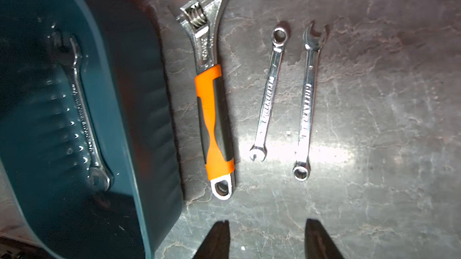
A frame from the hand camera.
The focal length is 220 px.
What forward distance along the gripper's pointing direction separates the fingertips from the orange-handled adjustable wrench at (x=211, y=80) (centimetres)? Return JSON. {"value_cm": 10.9}
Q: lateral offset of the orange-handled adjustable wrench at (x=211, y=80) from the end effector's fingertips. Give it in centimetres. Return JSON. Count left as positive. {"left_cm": 4.4}
